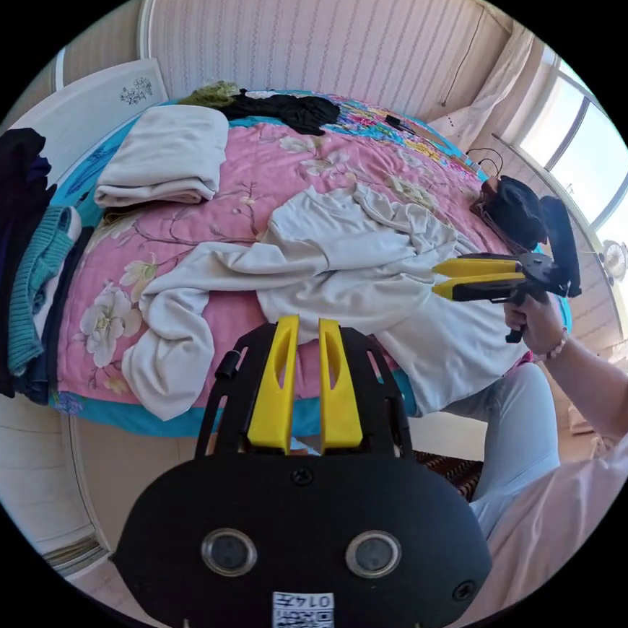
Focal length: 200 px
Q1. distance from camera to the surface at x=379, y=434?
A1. approx. 2.4 inches

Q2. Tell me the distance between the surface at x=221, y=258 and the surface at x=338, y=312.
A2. approx. 7.3 inches

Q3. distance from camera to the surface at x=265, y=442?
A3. approx. 2.3 inches

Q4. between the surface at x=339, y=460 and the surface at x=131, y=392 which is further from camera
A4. the surface at x=131, y=392

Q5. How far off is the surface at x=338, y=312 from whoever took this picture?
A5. approx. 11.6 inches

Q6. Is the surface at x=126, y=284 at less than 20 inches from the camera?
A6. yes

